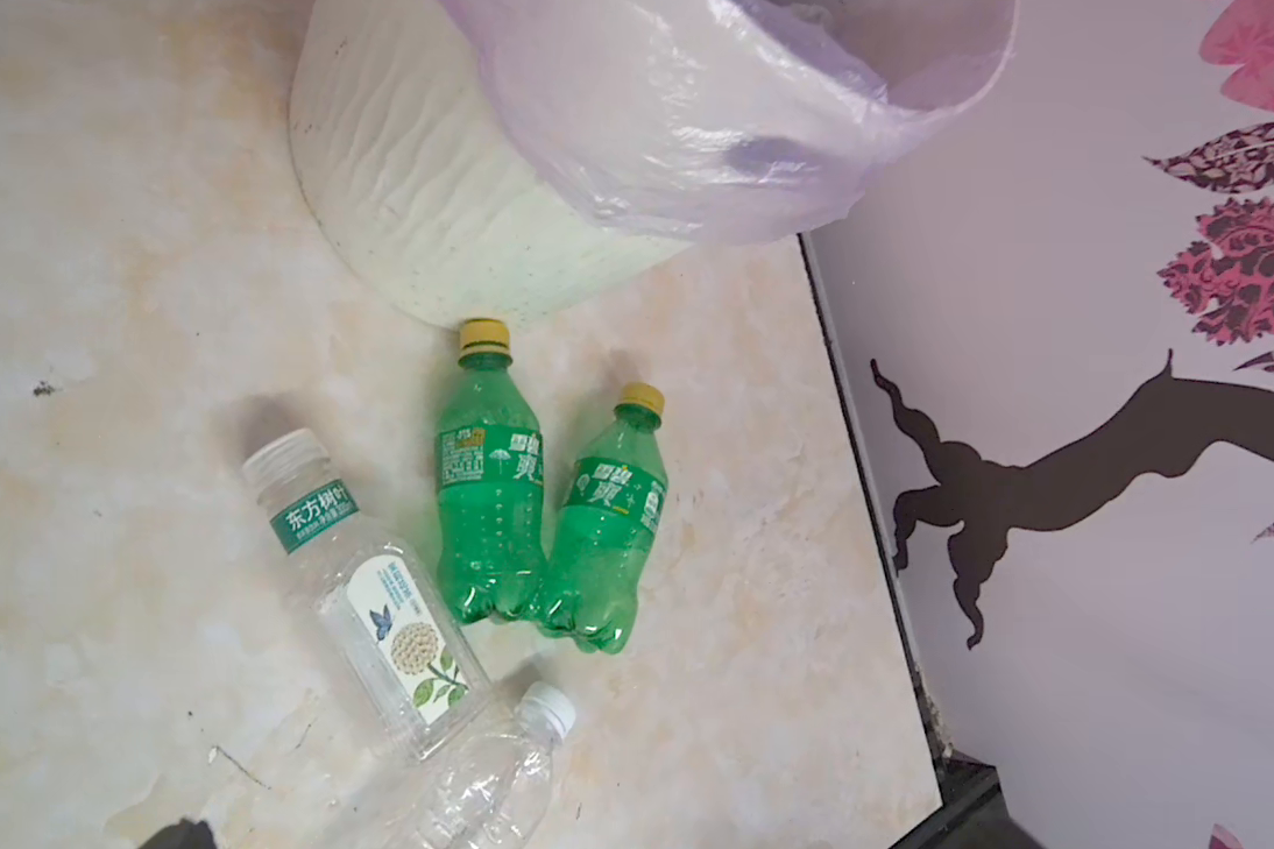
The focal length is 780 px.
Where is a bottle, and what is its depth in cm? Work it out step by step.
Location: (486, 431)
Edges: (435, 472), (542, 468)
Span in the image = sqrt((542 - 435)^2 + (472 - 468)^2) = 107 px
Real span: about 5.9 cm
Distance from the camera = focal length * real span / span in the image = 780 * 5.9 / 107 = 43.0 cm
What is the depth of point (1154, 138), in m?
0.531
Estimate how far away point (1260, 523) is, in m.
0.514
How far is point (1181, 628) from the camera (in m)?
0.560
